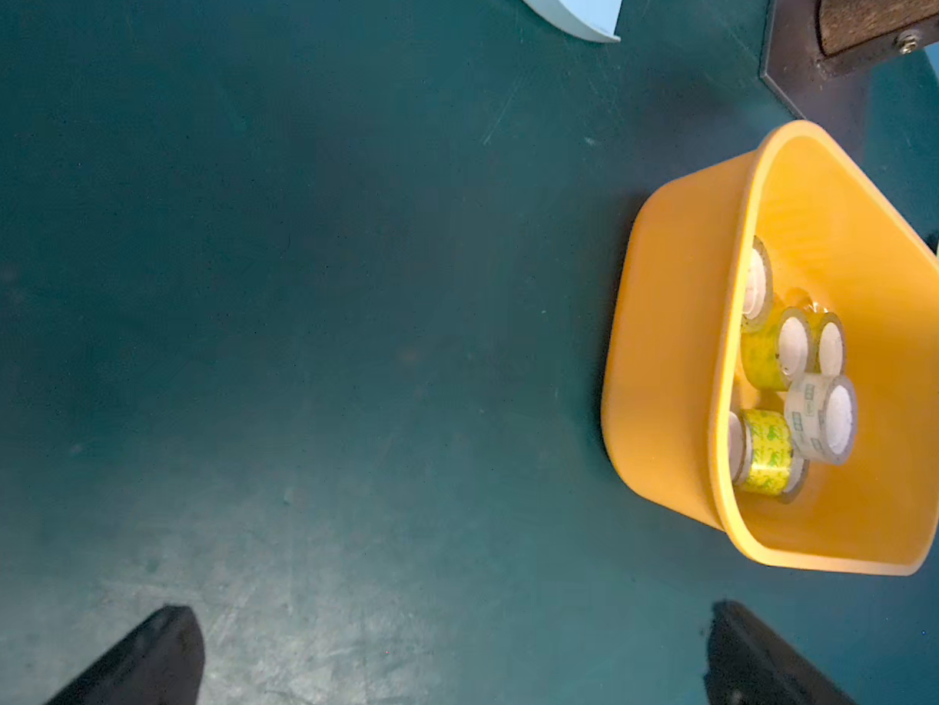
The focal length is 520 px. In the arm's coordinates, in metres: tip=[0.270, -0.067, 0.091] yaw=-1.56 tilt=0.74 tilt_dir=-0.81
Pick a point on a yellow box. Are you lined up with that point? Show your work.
Yellow box: at (794, 194)
Going straight down, the gripper lands at: (315, 488)
Error right in the image ≈ 0.220 m
Error up in the image ≈ 0.103 m
Image right, in the arm's axes = (cos(yaw), sin(yaw)) = (cos(-1.56), sin(-1.56)) = (0.011, -1.000)
Image up, in the arm's axes = (-sin(yaw), cos(yaw)) = (1.000, 0.011)
Move = error right · image right + error up · image up = 0.220 · (0.011, -1.000) + 0.103 · (1.000, 0.011) = (0.105, -0.219) m
Target = tip + move = (0.270, -0.067) + (0.105, -0.219) = (0.375, -0.286) m
Length of the move = √(0.105² + (-0.219)²) = 0.243 m
Lined up (within 0.02 m)? 0.243 ≥ 0.02, so no
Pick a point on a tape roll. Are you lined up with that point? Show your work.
Tape roll: at (819, 400)
Going straight down, the gripper lands at: (315, 488)
Error right in the image ≈ 0.251 m
Error up in the image ≈ 0.008 m
Image right, in the arm's axes = (cos(yaw), sin(yaw)) = (cos(-1.56), sin(-1.56)) = (0.011, -1.000)
Image up, in the arm's axes = (-sin(yaw), cos(yaw)) = (1.000, 0.011)
Move = error right · image right + error up · image up = 0.251 · (0.011, -1.000) + 0.008 · (1.000, 0.011) = (0.011, -0.251) m
Target = tip + move = (0.270, -0.067) + (0.011, -0.251) = (0.281, -0.318) m
Length of the move = √(0.011² + (-0.251)²) = 0.251 m
Lined up (within 0.02 m)? 0.251 ≥ 0.02, so no
